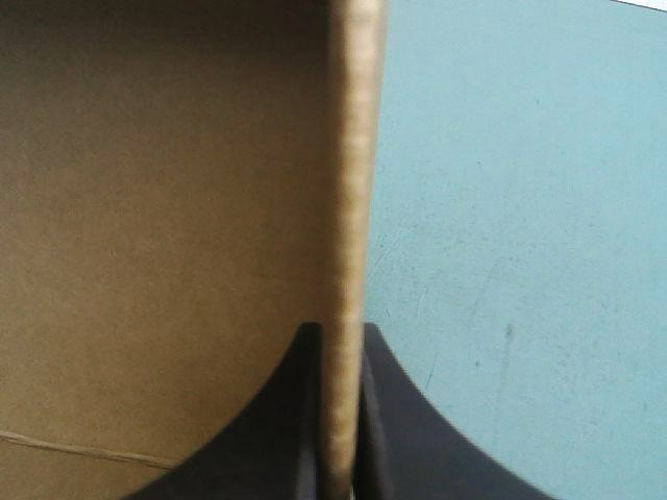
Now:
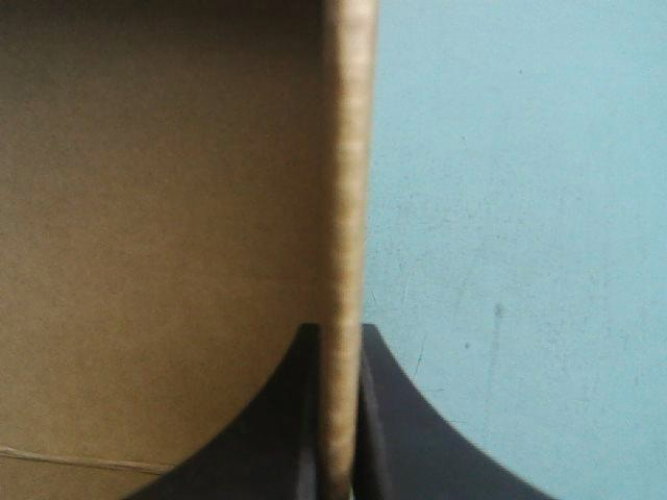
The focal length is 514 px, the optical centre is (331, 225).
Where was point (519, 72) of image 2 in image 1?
[535, 102]
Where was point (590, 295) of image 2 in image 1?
[601, 320]
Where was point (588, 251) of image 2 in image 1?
[599, 277]
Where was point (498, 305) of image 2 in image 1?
[509, 326]
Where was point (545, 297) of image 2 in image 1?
[556, 320]
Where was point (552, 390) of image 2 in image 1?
[561, 411]
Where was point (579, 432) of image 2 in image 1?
[587, 455]
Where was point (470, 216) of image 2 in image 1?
[484, 238]
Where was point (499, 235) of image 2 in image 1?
[512, 258]
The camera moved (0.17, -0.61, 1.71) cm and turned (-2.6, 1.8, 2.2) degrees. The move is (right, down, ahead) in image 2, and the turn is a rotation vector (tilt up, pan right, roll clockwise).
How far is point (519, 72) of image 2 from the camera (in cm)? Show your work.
Match in image 1: (535, 102)
Lens distortion: small
With the camera's turn undone = (535, 102) rotated by (2.6, -1.8, -2.2) degrees = (514, 71)
Disparity in x = 514 - 519 = -5 px, too small to triangulate
Depth: about 46.1 cm
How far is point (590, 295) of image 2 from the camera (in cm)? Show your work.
Match in image 1: (601, 320)
Lens distortion: small
With the camera's turn undone = (601, 320) rotated by (2.6, -1.8, -2.2) degrees = (582, 285)
Disparity in y = 285 - 295 = -10 px
Pixels from centre = 285 - 225 = 60 px
Depth = (focal length * move down - pixels from centre * move ahead) / disparity = (514 * (-0.61) - 60 * 1.71) / (-10) = (-313.54 - 102.6) / (-10) = -416.14 / (-10) = 41.6 cm
